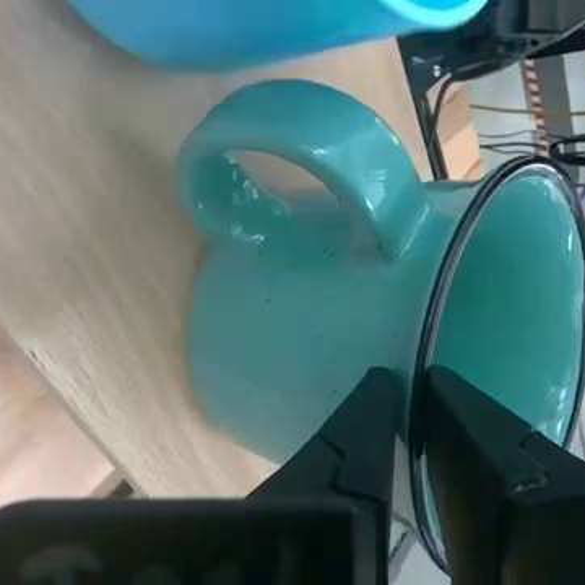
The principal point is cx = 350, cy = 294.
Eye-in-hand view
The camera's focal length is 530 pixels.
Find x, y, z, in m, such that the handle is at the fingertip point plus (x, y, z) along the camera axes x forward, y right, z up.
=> (0.002, -0.023, 0.055)
